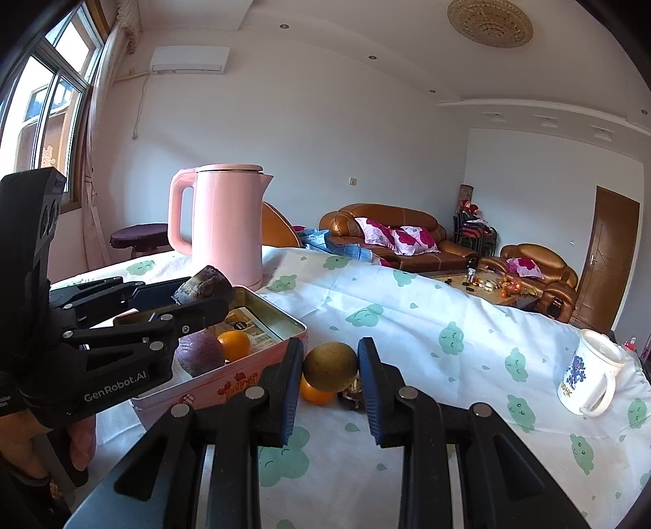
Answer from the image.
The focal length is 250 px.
Out of the surface at (383, 307) and the surface at (449, 97), closest to the camera is the surface at (383, 307).
The surface at (458, 261) has a depth from the camera of 287 centimeters.
Looking at the surface at (383, 291) and the surface at (323, 436), the camera sits closer to the surface at (323, 436).
